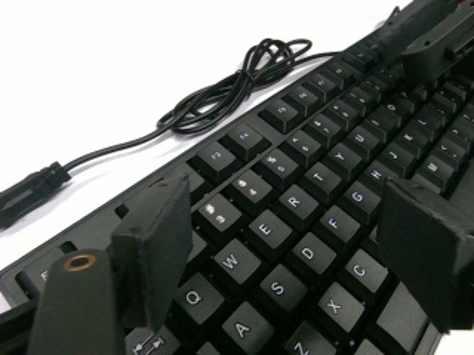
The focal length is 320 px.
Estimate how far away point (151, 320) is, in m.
0.07
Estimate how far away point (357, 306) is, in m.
0.12
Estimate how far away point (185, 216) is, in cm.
9.1
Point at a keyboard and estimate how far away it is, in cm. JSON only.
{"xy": [291, 290], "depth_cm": 11.6}
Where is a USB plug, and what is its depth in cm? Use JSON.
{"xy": [12, 203], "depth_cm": 13.2}
